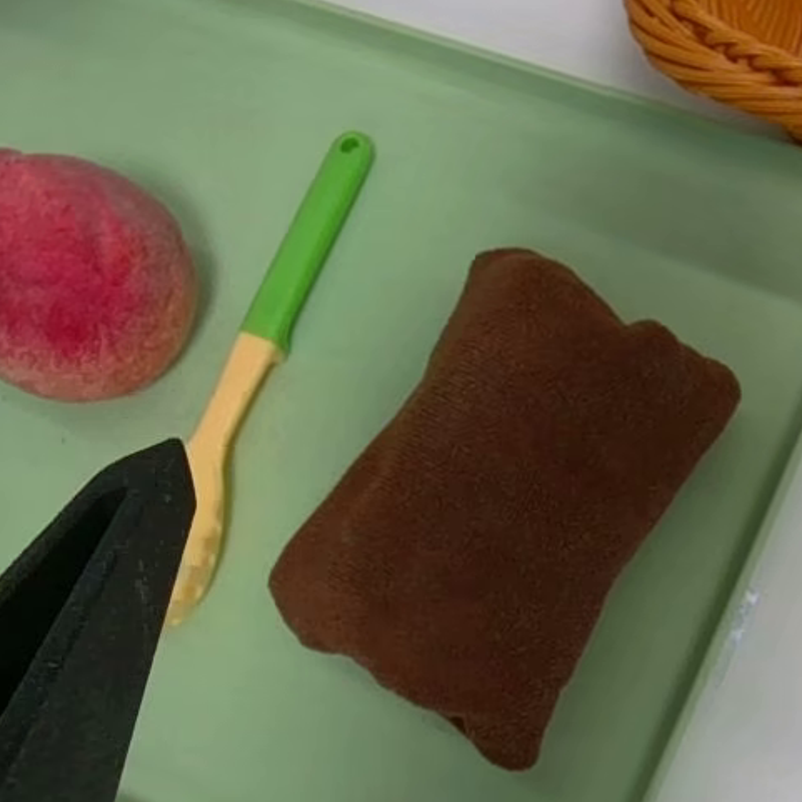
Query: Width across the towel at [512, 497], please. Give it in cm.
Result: approximately 7.3 centimetres
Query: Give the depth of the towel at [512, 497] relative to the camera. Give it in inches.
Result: approximately 10.5 inches
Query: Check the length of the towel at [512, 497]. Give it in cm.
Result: approximately 11.0 centimetres
